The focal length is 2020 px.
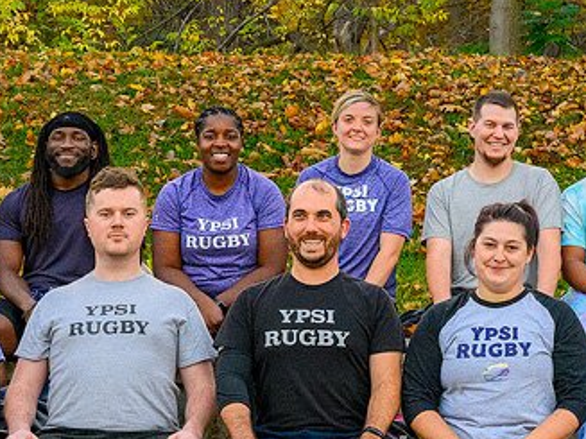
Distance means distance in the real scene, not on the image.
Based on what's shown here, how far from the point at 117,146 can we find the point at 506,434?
7.28 m

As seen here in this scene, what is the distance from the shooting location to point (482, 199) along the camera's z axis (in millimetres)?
7168

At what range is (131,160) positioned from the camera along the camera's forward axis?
12.8 m

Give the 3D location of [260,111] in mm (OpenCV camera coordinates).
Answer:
(-203, -714, 13599)

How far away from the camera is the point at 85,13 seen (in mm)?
21353

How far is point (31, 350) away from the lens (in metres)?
6.31

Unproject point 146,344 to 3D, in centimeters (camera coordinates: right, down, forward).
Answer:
(-44, 38, 626)

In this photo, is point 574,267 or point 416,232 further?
point 416,232

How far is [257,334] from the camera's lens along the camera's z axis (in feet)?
20.5

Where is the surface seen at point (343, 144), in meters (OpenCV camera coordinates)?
(0.18, -0.27, 7.33)

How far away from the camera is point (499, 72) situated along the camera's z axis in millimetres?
14664

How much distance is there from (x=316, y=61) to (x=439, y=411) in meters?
9.24

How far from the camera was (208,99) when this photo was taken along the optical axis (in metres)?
14.0

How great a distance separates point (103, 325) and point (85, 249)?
3.49 feet

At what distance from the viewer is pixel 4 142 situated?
518 inches

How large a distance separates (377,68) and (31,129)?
273cm

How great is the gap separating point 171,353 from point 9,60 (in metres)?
9.59

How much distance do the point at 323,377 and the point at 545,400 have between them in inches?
26.9

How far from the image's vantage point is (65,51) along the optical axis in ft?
57.3

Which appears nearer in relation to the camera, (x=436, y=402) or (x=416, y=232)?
(x=436, y=402)
